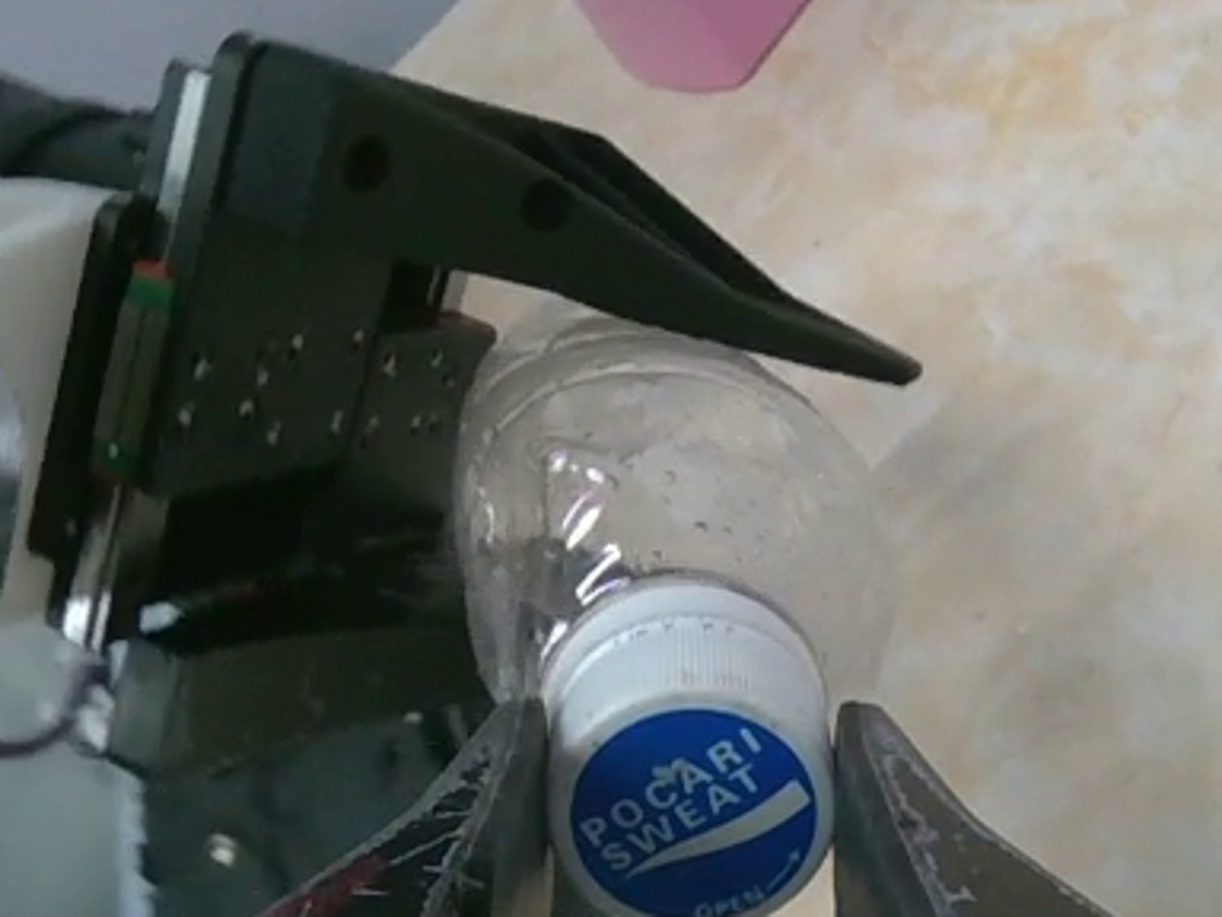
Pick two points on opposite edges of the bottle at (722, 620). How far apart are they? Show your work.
Physical size ≈ 5.7 cm
Edges: (472, 620), (889, 620)
Size in the image = 889 − 472 = 417 px
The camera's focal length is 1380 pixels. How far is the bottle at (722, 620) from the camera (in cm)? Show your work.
Distance = focal length × physical size / size in the image = 1380 × 5.7 / 417 = 18.9 cm
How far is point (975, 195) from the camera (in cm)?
37.5
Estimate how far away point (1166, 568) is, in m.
0.285
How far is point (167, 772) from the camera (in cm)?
19.0
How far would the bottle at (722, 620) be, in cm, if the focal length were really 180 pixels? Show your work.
Distance = focal length × physical size / size in the image = 180 × 5.7 / 417 = 2.5 cm
